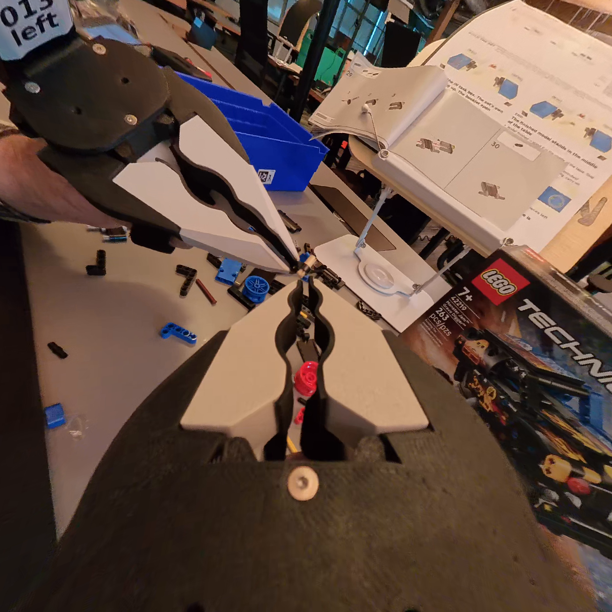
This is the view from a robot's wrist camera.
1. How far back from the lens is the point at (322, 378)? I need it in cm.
That's 8 centimetres.
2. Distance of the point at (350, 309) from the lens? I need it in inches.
Its depth is about 4 inches.
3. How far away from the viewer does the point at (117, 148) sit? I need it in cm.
13 centimetres.
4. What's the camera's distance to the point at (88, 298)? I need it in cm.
About 24 centimetres.
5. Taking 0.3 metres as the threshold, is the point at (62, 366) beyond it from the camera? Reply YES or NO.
NO
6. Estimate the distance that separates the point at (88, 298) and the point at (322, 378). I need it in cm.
It's about 27 centimetres.
